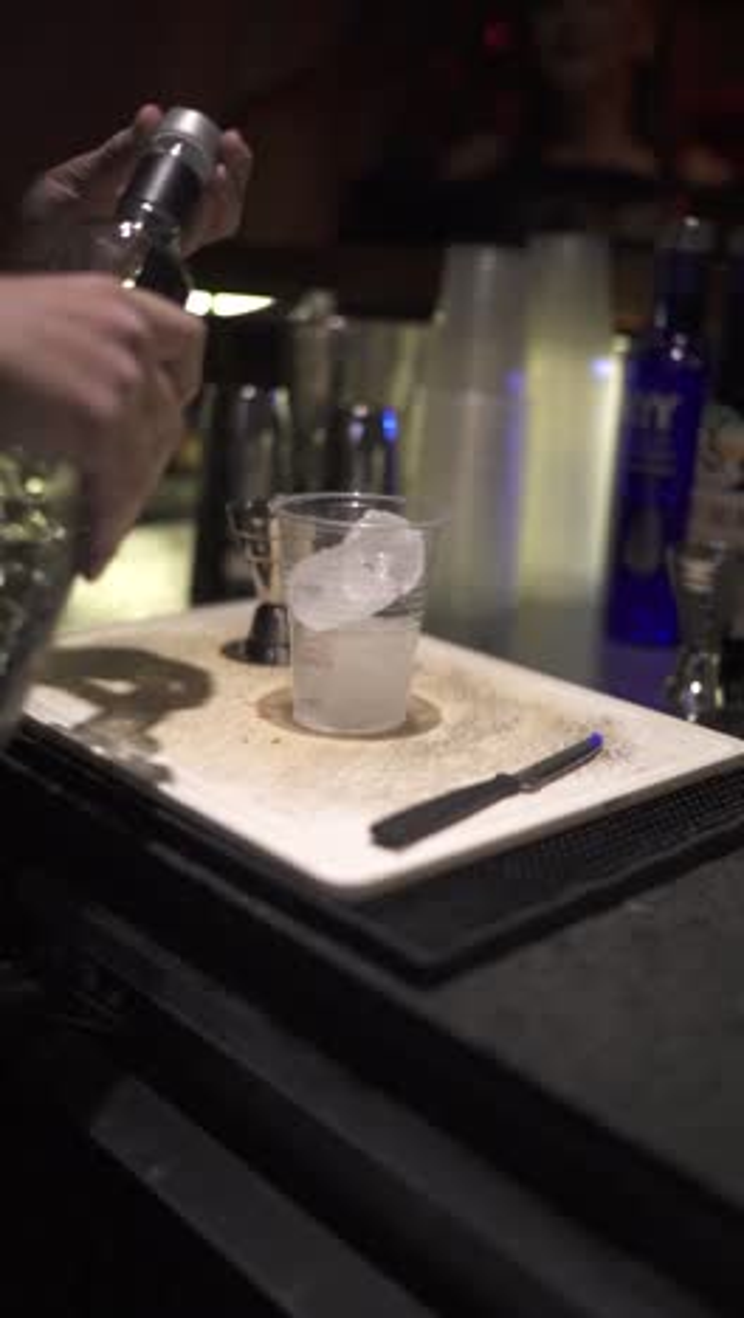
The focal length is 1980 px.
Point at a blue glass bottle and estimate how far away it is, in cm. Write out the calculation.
Location: (658, 437)
Opposite edges: (635, 640), (686, 218)
Span in pixels = √((686 - 635)² + (640 - 218)²) = 425 px
Actual span ≈ 27.9 cm
Depth = focal length × actual span / span in pixels = 1980 × 27.9 / 425 = 130.0 cm
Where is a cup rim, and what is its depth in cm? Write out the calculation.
Location: (350, 497)
Opposite edges: (271, 502), (446, 513)
Span in pixels = √((446 - 271)² + (513 - 502)²) = 175 px
Actual span ≈ 9.1 cm
Depth = focal length × actual span / span in pixels = 1980 × 9.1 / 175 = 103.0 cm
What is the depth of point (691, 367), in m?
1.282
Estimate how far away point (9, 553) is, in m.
0.855
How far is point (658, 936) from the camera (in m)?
0.858
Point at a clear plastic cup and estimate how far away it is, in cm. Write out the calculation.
Location: (353, 604)
Opposite edges: (350, 733), (356, 494)
Span in pixels = √((356 - 350)² + (733 - 494)²) = 239 px
Actual span ≈ 11.9 cm
Depth = focal length × actual span / span in pixels = 1980 × 11.9 / 239 = 98.6 cm
